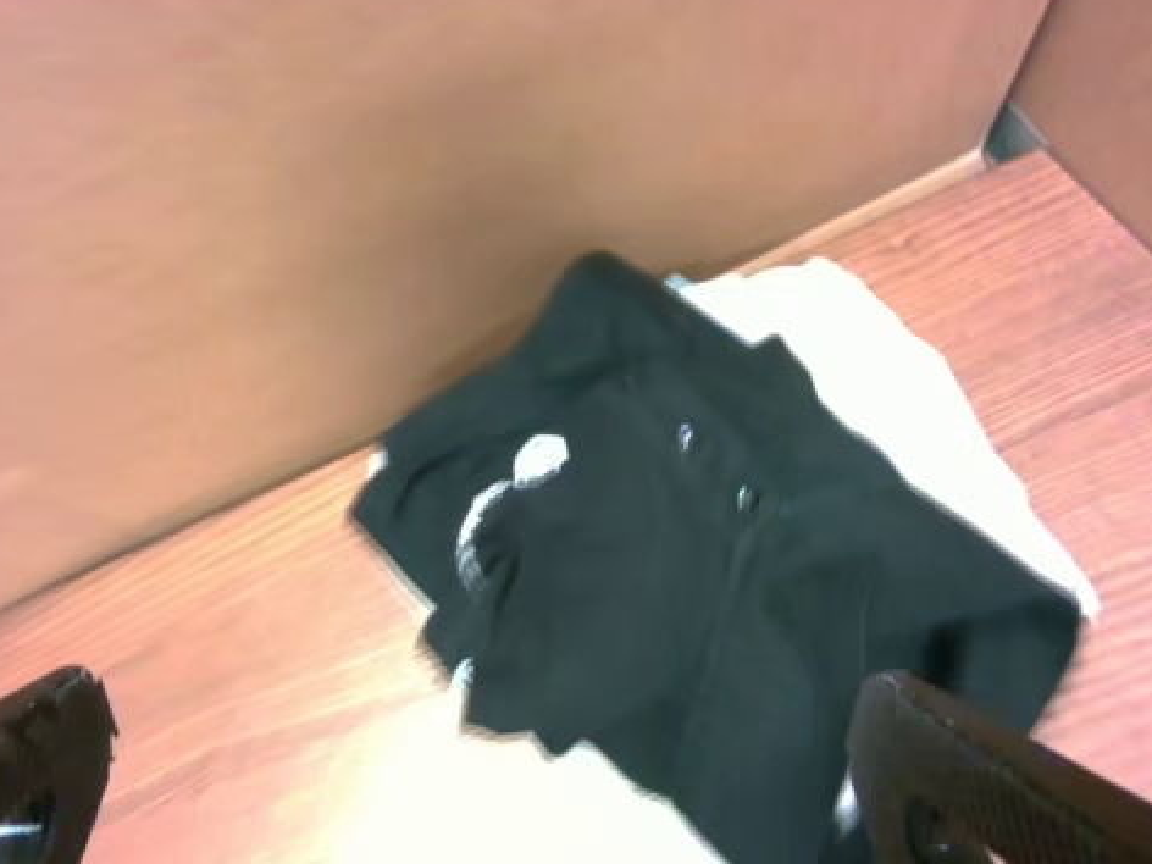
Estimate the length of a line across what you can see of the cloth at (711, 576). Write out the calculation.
Actual size ≈ 18.6 cm
Opposite edges: (553, 753), (843, 429)
Apparent size = √((843 - 553)² + (753 - 429)²) = 435 px
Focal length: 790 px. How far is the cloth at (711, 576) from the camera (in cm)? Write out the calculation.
Distance from the camera = focal length · actual size / apparent size = 790 · 18.6 / 435 = 33.8 cm
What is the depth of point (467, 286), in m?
0.469
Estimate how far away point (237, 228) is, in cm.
36.3
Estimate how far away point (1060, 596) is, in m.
0.280
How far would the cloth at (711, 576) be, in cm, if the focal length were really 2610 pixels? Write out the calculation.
Distance from the camera = focal length · actual size / apparent size = 2610 · 18.6 / 435 = 111.6 cm
